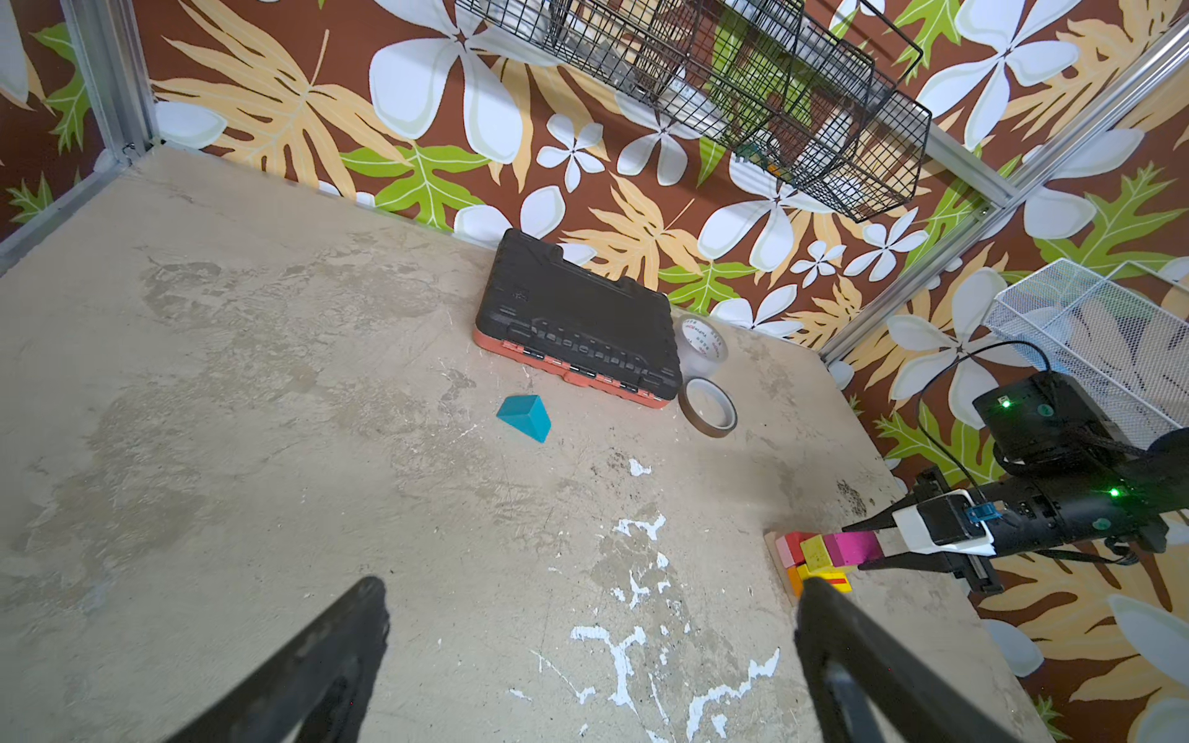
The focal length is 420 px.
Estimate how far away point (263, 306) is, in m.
0.41
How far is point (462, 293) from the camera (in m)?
0.54
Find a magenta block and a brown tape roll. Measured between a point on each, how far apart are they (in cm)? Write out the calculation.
Magenta block: at (852, 548), depth: about 42.4 cm
Brown tape roll: at (695, 382), depth: about 62.7 cm
Offset in the image plane: about 18.5 cm
Depth offset = 62.7 - 42.4 = 20.3 cm
Distance = sqrt(offset in the image plane^2 + depth offset^2) = sqrt(18.5^2 + 20.3^2) = 27.5 cm
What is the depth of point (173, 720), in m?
0.23
